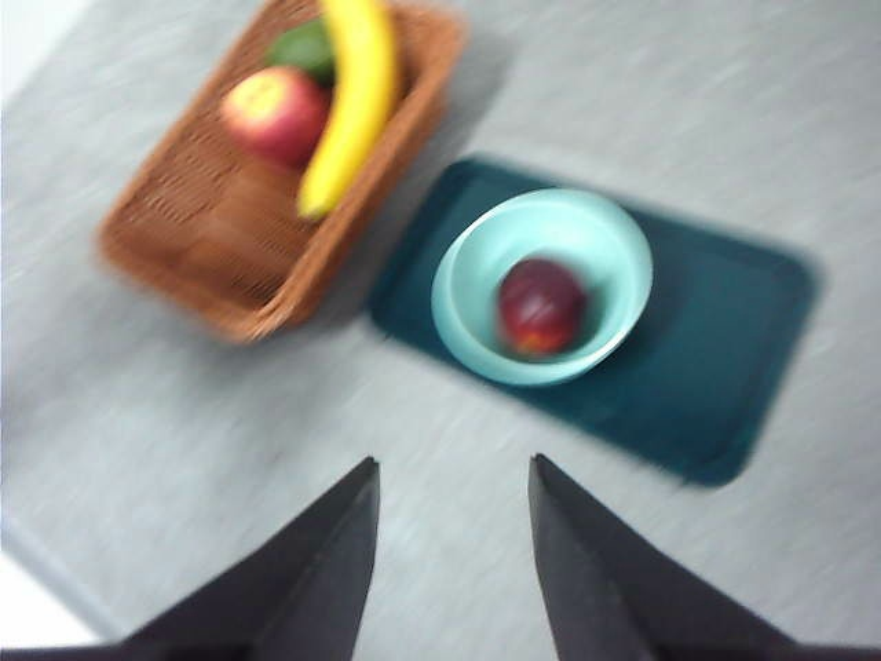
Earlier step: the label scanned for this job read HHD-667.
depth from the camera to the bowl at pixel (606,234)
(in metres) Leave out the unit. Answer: 0.381
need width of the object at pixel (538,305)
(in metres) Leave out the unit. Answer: 0.052
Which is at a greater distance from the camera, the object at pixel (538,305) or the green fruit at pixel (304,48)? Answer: green fruit
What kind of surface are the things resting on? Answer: A mottled grey surface
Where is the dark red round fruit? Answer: It is inside the light turquoise bowl.
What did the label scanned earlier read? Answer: The label read HHD-667.
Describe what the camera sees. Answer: A brown woven basket holding a banana, a red and yellow round fruit and a dark green item sits near a dark teal tray. On the tray is a light turquoise bowl with a dark red round fruit in it. Two dark gripper fingers reach in from the bottom of the view, and the picture is somewhat blurry.
